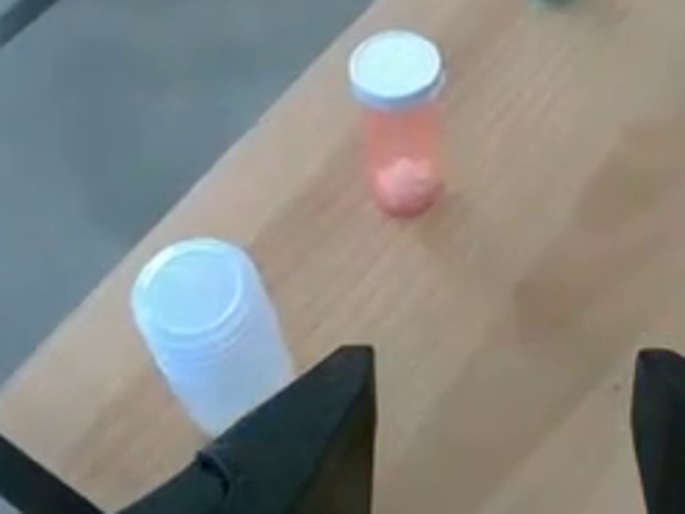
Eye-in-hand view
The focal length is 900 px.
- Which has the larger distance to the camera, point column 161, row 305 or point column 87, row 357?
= point column 87, row 357
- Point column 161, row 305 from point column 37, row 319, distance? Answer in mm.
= 1312
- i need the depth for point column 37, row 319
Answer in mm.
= 1463
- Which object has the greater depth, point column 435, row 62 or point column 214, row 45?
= point column 214, row 45
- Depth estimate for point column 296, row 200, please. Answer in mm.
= 309
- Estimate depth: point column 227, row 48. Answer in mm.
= 1750
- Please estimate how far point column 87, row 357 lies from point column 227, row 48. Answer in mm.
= 1534
